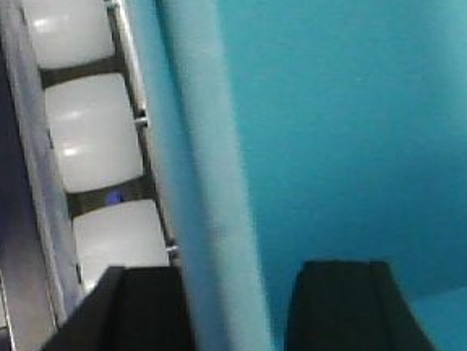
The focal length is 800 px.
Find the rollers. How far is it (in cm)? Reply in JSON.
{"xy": [68, 10], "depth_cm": 24.5}
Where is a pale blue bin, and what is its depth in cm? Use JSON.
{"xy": [464, 28], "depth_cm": 20.9}
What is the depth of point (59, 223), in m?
0.25
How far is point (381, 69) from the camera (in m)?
0.21
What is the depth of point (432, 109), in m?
0.21
